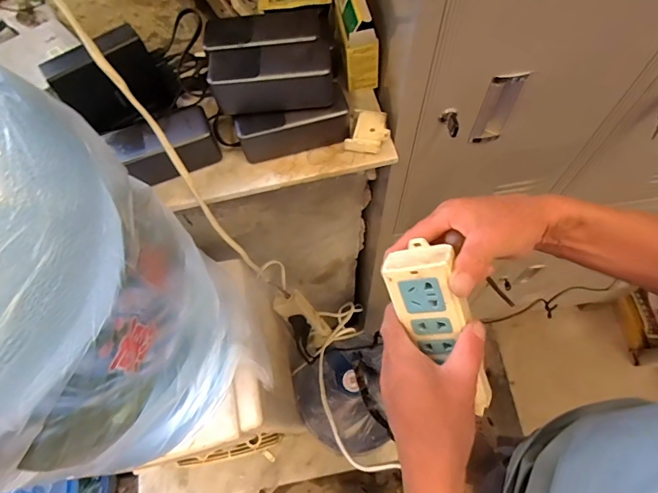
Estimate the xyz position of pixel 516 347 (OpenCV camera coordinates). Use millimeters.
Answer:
(619, 331, 1349)

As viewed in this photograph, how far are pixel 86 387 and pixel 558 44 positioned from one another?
0.581 meters

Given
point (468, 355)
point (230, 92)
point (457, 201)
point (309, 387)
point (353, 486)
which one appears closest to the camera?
point (468, 355)

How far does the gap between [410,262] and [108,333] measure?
0.730ft

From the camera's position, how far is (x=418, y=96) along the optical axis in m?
0.474

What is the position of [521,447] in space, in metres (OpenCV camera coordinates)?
(0.211, 0.221, 0.448)

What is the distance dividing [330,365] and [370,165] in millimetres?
535

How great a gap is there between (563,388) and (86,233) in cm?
148.1

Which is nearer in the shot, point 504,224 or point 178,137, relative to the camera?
point 504,224

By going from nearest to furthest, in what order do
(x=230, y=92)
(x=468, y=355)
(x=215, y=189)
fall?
(x=468, y=355) < (x=230, y=92) < (x=215, y=189)

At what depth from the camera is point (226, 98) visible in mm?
451

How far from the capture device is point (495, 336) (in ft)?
4.578

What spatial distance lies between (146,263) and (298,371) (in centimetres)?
67.4

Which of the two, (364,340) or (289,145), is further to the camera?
(364,340)

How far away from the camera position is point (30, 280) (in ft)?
0.625

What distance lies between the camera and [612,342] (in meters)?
1.343

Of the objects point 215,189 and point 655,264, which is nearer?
point 655,264

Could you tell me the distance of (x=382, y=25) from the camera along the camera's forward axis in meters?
0.490

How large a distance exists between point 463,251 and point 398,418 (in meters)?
0.138

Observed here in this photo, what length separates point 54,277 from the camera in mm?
203

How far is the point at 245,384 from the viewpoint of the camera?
536 millimetres

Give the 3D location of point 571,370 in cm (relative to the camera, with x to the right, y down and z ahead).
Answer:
(78.8, 40.5, 133.4)

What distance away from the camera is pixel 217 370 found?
0.450 meters
